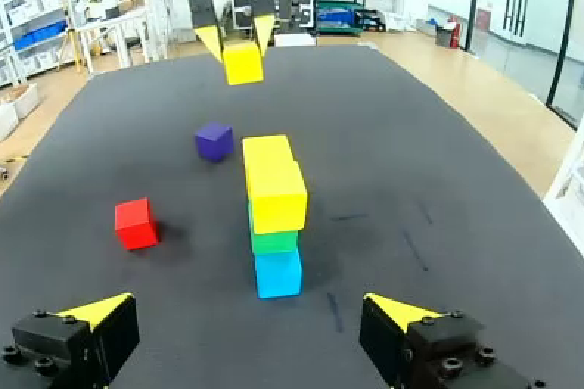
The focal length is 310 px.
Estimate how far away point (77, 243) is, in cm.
25.9
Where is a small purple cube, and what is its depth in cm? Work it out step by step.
Location: (213, 140)
Opposite edges: (213, 123), (213, 161)
Span in the image = 161 - 123 = 38 px
True span: about 4.3 cm
Distance = focal length * true span / span in the image = 310 * 4.3 / 38 = 35.1 cm
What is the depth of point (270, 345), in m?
0.19
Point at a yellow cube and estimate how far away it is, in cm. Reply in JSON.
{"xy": [242, 61], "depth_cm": 24.7}
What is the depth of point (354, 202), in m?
0.28
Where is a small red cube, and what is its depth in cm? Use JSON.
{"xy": [137, 230], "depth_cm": 24.1}
